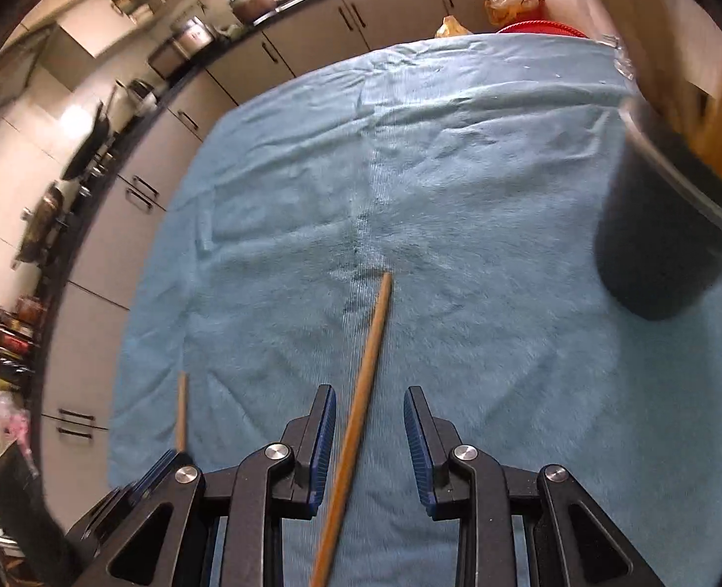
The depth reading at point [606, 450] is 9.1 centimeters.
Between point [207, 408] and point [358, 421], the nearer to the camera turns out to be point [358, 421].
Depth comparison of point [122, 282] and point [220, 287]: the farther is point [122, 282].
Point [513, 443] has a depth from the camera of 11.3 centimeters.
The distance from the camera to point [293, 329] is 18.4 centimeters.
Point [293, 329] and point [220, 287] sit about 9.1 centimeters from each other.
